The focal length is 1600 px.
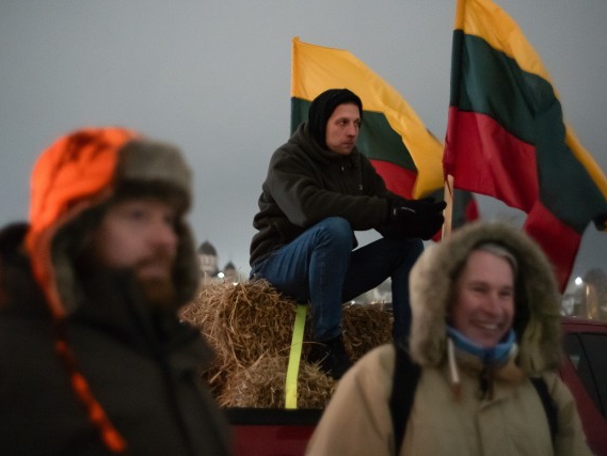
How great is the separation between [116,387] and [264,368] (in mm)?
4531

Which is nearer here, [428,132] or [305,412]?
[305,412]

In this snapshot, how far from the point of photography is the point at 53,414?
3187 mm

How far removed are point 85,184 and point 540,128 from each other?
8252mm

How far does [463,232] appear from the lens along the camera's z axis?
19.9 ft

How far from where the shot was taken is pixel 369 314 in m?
9.38

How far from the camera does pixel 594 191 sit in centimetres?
1067

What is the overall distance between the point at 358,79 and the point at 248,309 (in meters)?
6.99

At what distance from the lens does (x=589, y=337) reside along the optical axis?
9.46 meters

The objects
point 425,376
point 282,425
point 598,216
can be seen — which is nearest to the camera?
point 425,376

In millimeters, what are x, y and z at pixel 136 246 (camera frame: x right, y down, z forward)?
(-380, 41, 3641)

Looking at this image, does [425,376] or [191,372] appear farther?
[425,376]

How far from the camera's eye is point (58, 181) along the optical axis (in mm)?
3599

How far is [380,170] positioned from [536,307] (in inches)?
334

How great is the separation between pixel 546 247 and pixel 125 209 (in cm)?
694

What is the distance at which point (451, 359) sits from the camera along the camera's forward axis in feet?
18.0

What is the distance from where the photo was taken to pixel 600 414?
883cm

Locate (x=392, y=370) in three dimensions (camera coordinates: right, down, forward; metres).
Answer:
(0.30, 0.49, 5.49)

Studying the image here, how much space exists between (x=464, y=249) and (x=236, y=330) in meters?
2.77

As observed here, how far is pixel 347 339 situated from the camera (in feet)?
29.5

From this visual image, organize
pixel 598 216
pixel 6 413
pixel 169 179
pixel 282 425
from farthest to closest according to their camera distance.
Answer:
pixel 598 216 → pixel 282 425 → pixel 169 179 → pixel 6 413

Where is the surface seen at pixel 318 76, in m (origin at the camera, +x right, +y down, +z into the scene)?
(0.14, -1.40, 14.88)

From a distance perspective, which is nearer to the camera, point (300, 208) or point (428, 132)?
point (300, 208)
